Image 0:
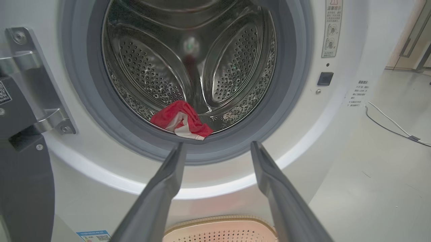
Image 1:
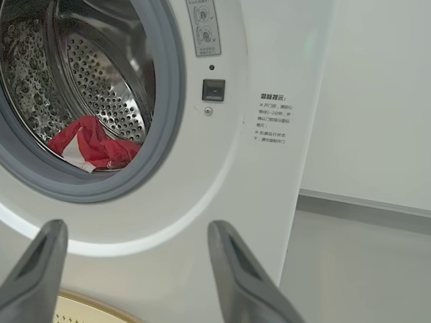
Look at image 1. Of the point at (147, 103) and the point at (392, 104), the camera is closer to the point at (147, 103).
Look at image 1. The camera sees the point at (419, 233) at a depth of 98.5 centimetres.
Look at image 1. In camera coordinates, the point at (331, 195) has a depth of 98.1 centimetres.
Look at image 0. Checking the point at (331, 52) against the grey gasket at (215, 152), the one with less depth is the point at (331, 52).
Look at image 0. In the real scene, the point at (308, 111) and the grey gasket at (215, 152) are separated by 16.6 centimetres, point to point.
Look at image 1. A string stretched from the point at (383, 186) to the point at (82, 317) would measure 74.7 centimetres.
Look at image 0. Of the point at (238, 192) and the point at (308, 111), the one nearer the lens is the point at (308, 111).
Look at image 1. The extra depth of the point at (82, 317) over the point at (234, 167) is 11.9 centimetres.
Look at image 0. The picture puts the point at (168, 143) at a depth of 28.6 centimetres.
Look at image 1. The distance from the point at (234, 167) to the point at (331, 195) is 67.9 centimetres.
